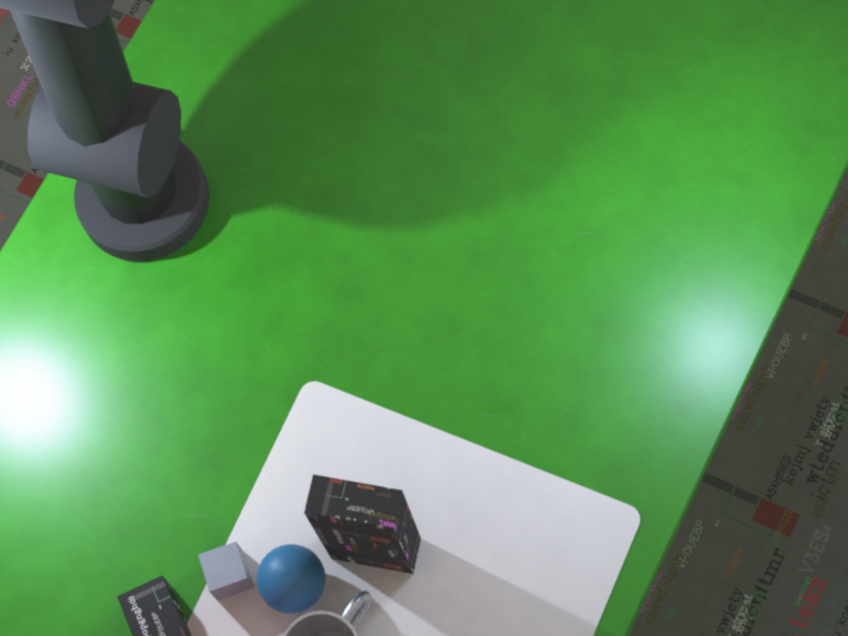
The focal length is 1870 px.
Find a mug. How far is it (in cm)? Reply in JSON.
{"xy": [333, 620], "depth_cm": 176.4}
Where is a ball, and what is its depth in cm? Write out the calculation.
Position in the image: (291, 579)
Opposite edges: (291, 544), (291, 613)
Size in the image = 613 − 544 = 69 px
Real size ≈ 6.5 cm
Distance from the camera = focal length × real size / size in the image = 1870 × 6.5 / 69 = 176.2 cm
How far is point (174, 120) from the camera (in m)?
1.864
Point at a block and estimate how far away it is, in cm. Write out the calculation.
Position in the image: (226, 570)
Opposite edges: (217, 547), (234, 594)
Size in the image = √((234 − 217)² + (594 − 547)²) = 50 px
Real size ≈ 4.9 cm
Distance from the camera = focal length × real size / size in the image = 1870 × 4.9 / 50 = 183.3 cm
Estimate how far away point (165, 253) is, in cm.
197.3
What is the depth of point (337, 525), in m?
1.704
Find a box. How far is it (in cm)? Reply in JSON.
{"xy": [363, 523], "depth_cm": 167.6}
